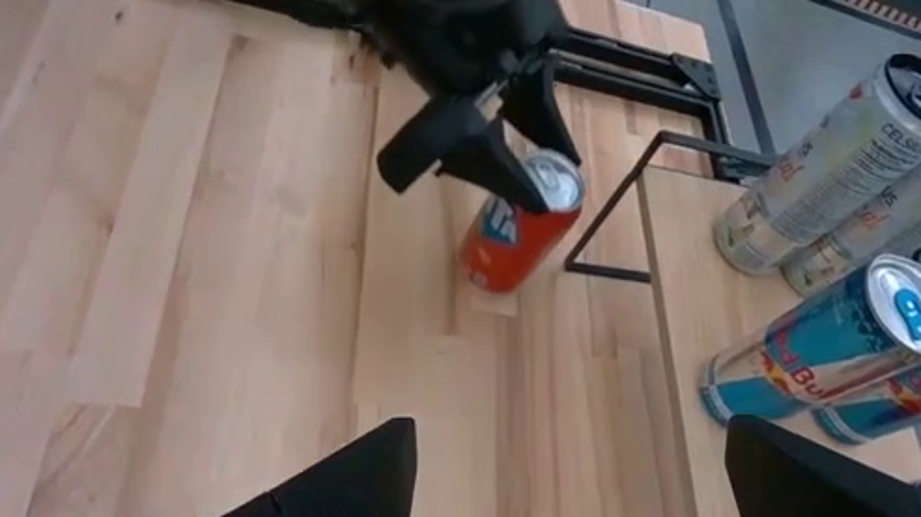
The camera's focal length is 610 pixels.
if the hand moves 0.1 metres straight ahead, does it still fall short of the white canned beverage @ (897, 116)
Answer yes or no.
yes
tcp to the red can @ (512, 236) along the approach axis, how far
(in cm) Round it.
35
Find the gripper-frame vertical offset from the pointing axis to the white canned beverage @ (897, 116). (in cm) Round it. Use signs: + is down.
-5
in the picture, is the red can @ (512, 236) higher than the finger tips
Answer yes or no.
yes
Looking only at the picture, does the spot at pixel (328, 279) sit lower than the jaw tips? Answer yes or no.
no
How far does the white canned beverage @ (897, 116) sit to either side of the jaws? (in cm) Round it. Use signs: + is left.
-19
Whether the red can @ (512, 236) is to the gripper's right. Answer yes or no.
no
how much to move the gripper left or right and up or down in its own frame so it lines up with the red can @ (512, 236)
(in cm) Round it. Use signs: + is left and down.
2, 3
